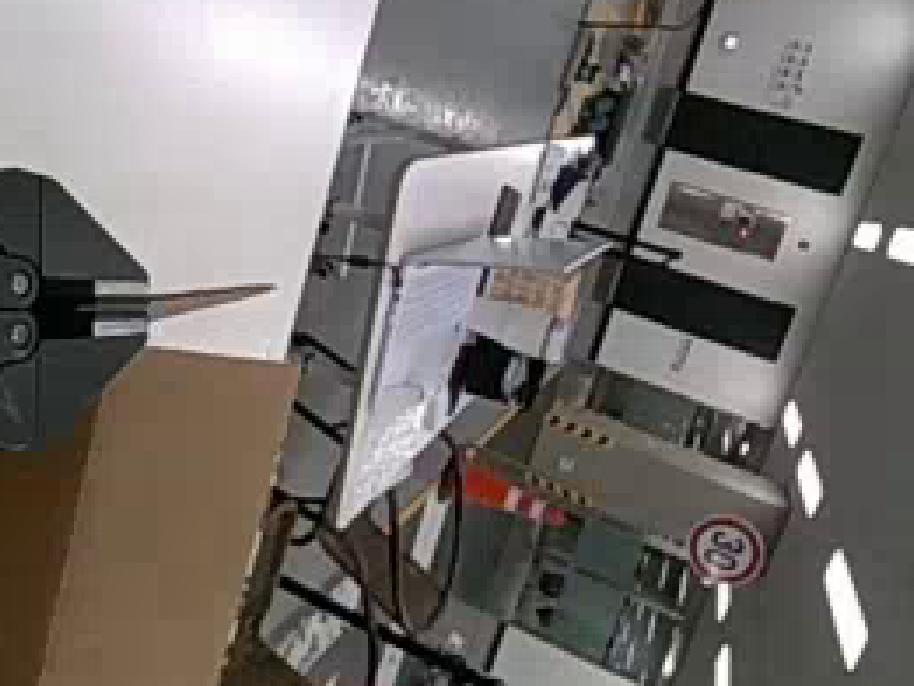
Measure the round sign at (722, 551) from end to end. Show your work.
Physical span: about 43.7 cm
Opposite edges: (691, 551), (765, 551)
Span in the image = 765 - 691 = 74 px
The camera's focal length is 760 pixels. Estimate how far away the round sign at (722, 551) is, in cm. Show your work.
Distance from the camera = focal length * physical span / span in the image = 760 * 43.7 / 74 = 448.8 cm
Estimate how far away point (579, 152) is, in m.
1.84
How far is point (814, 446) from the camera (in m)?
7.51
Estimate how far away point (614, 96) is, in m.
5.37
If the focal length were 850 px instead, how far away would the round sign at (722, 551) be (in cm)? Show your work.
Distance from the camera = focal length * physical span / span in the image = 850 * 43.7 / 74 = 502.0 cm
